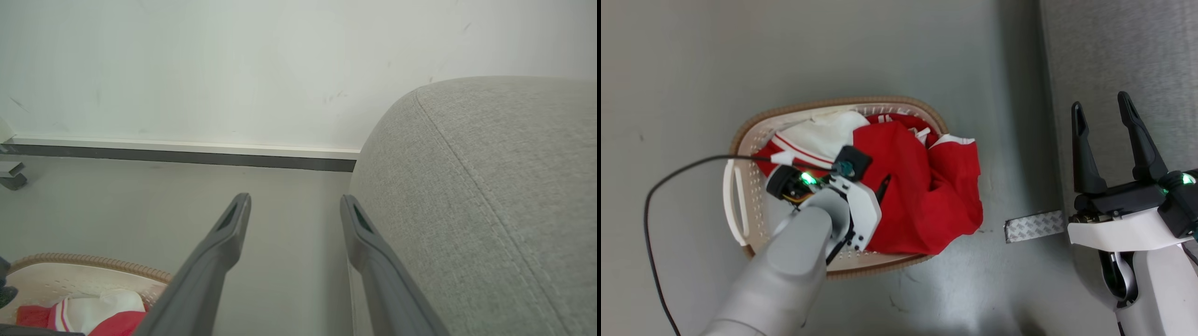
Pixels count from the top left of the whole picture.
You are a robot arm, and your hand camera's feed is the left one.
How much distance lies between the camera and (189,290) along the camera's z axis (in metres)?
0.063

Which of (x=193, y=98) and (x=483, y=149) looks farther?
(x=193, y=98)

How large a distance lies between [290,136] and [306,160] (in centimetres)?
8.5

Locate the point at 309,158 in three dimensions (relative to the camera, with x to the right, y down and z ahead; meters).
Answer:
(0.036, -0.077, 0.614)

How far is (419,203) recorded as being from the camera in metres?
0.160

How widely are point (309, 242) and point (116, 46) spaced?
57.3cm

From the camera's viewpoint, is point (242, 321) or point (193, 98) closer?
point (242, 321)

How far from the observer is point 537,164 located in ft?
0.409

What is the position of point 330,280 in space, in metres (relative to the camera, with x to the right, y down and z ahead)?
(0.062, 0.174, 0.415)

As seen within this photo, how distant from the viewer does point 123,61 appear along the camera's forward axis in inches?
18.65

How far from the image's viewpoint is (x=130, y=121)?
576mm

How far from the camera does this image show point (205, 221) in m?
0.499

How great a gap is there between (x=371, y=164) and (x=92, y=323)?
0.414 m

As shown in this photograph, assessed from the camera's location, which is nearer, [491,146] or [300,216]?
[491,146]

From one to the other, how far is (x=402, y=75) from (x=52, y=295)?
2.308ft

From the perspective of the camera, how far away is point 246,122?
0.556 m

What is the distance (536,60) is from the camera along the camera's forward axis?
403 mm
